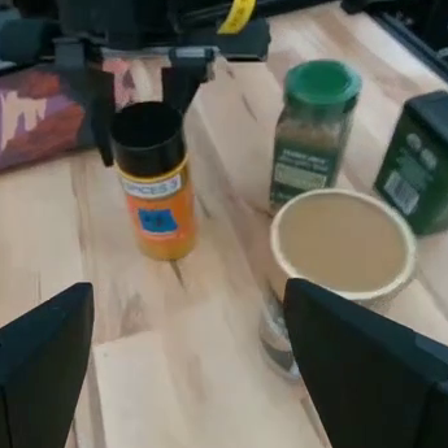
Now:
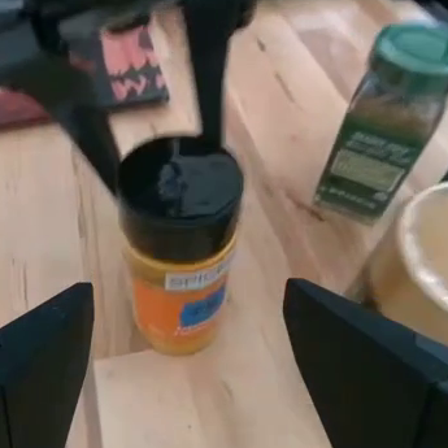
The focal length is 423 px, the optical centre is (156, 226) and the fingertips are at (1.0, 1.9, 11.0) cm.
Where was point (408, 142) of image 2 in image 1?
[323, 154]
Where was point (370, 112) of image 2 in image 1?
[291, 134]
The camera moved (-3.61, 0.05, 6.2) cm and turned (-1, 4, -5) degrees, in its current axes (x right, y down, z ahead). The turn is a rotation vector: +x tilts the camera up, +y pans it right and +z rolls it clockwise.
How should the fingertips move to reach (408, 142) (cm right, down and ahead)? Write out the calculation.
Match in image 1: (323, 154)
Lens distortion: small
With the camera's turn undone = (323, 154) rotated by (1, -4, 5) degrees = (296, 162)
Disparity in x = 296 - 408 = -112 px
Pixels from centre = 296 - 156 = 140 px
Depth = (focal length · move right - pixels from centre · move ahead) / disparity = (423 · (-3.61) - 140 · 6.2) / (-112) = (-1527.03 - 868) / (-112) = -2395.03 / (-112) = 21.4 cm
Right of the camera ≈ 12.9 cm
Down from the camera ≈ -4.3 cm
From the fingertips = (right, down, depth) - fingertips = (12.9, -4.3, 21.4) - (1.0, 1.9, 11.0) = (11.9, -6.2, 10.4) cm
Between the fingers? no
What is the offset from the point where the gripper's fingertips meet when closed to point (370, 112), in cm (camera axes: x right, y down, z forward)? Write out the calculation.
Match in image 1: (291, 134)
Lens distortion: small
With the camera's turn undone = (291, 134) rotated by (1, -4, 5) degrees = (267, 139)
Disparity in x = 267 - 370 = -103 px
Pixels from centre = 267 - 156 = 111 px
Depth = (focal length · move right - pixels from centre · move ahead) / disparity = (423 · (-3.61) - 111 · 6.2) / (-103) = (-1527.03 - 688.2) / (-103) = -2215.23 / (-103) = 21.5 cm
Right of the camera = (x - centre x) · depth / focal length = (370 - 156) · 21.5 / 423 = 10.9 cm
Down from the camera = (y - centre y) · depth / focal length = (112 - 226) · 21.5 / 423 = -5.8 cm
From the fingertips = (right, down, depth) - fingertips = (10.9, -5.8, 21.5) - (1.0, 1.9, 11.0) = (9.9, -7.7, 10.5) cm
Between the fingers? no
